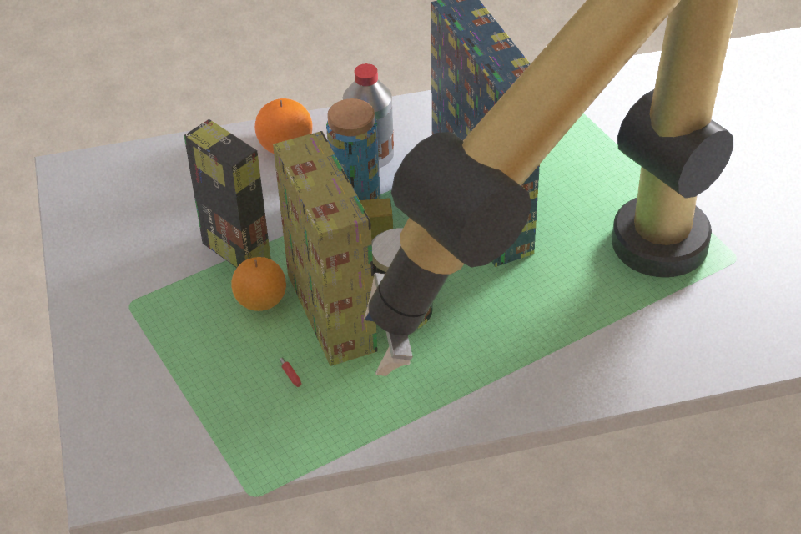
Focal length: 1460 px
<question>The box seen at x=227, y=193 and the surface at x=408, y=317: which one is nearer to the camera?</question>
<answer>Of the surface at x=408, y=317 and the box seen at x=227, y=193, the one nearer the lens is the surface at x=408, y=317.</answer>
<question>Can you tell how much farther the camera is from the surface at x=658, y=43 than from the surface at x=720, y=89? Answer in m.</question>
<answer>Along the optical axis, the surface at x=658, y=43 is offset behind the surface at x=720, y=89 by 1.23 metres.</answer>
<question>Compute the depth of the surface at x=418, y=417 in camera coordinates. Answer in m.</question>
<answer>The distance between the camera and the surface at x=418, y=417 comes out to 1.66 metres.</answer>
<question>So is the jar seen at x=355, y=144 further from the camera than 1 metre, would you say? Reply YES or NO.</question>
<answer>YES</answer>
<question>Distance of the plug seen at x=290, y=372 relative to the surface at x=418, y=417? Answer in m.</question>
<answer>In the real scene, the surface at x=418, y=417 and the plug seen at x=290, y=372 are separated by 0.16 metres, point to point.</answer>
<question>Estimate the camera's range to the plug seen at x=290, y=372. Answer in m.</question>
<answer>The plug seen at x=290, y=372 lies at roughly 1.70 metres from the camera.</answer>
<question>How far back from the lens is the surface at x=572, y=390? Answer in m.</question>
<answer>Along the camera's viewing axis, the surface at x=572, y=390 is 1.69 metres out.</answer>
